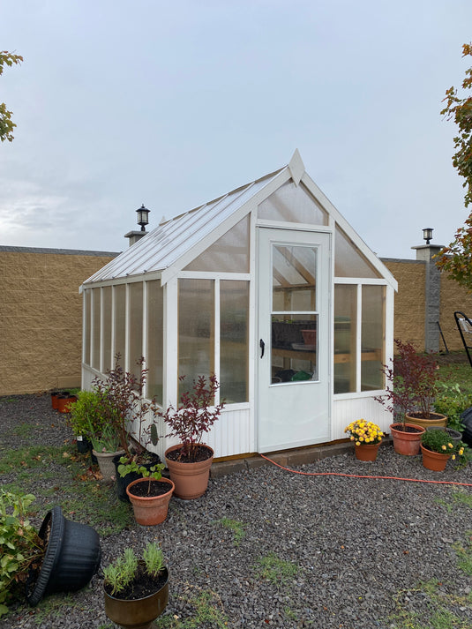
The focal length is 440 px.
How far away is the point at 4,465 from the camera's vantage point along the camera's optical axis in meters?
4.95

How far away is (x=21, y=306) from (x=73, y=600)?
7.19 meters

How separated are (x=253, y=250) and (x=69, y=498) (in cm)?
302

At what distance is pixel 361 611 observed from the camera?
101 inches

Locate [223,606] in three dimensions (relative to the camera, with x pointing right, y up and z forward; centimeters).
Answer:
(-7, -171, 257)

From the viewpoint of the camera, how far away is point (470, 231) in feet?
27.0

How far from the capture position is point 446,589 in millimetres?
2783

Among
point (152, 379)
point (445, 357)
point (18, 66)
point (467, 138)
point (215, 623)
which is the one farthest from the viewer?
point (445, 357)

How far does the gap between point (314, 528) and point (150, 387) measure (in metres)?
2.23

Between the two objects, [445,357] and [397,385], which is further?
[445,357]

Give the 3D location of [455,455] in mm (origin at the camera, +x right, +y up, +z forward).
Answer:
(2521, -1620, 5031)

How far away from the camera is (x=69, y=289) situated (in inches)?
359

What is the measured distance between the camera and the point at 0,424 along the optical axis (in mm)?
6707

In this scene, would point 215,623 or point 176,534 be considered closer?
point 215,623

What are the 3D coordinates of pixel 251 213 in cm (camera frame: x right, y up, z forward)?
(17, 108, 469)

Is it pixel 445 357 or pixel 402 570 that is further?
pixel 445 357

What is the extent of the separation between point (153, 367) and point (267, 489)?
5.59 ft

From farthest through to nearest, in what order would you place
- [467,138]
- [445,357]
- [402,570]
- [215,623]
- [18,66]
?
[445,357]
[467,138]
[18,66]
[402,570]
[215,623]

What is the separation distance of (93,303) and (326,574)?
586cm

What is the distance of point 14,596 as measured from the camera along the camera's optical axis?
8.68 feet

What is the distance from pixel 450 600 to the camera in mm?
2680

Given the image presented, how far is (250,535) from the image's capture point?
3.38 m

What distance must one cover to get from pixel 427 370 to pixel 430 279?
8.64m
